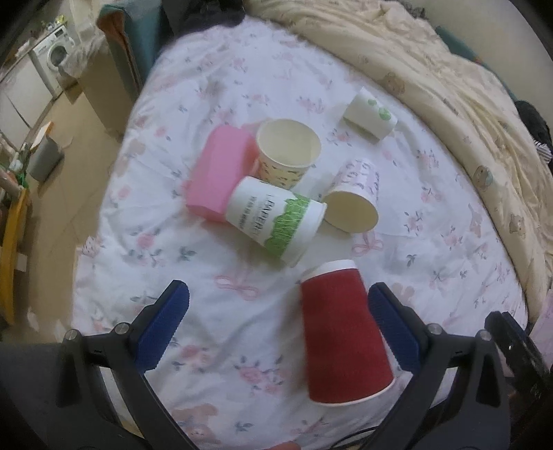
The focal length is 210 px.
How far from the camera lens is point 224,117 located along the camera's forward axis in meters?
0.295

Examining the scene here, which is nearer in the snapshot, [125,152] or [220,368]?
[220,368]

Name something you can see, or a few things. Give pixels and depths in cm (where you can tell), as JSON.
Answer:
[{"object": "floral bed sheet", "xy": [221, 329], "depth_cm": 19.2}, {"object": "pink rectangular plastic box", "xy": [215, 173], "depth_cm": 20.3}, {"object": "red ribbed paper cup", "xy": [342, 332], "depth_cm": 15.3}, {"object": "duvet", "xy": [449, 86]}, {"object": "green band", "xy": [277, 218]}]

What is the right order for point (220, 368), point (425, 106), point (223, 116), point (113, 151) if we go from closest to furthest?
point (220, 368) < point (223, 116) < point (425, 106) < point (113, 151)

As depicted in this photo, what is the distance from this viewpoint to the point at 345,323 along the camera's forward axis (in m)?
0.156

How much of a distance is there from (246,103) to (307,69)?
7.51 inches

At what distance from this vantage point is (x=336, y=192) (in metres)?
0.211

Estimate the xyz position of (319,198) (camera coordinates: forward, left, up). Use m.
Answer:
(0.267, -0.053, 0.029)

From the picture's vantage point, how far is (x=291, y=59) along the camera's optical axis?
0.384 metres

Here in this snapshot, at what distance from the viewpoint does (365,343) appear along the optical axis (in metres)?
0.143

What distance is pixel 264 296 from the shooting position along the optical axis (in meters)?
0.214

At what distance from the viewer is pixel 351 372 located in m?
0.131

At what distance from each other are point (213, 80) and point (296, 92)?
15.9cm

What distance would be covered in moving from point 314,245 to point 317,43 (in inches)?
22.28

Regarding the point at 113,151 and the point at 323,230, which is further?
the point at 113,151

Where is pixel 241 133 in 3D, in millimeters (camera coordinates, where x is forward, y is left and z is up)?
(216, 39, 96)

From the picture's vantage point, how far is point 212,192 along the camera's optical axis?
0.653 ft

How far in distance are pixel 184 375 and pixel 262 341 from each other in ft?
0.317
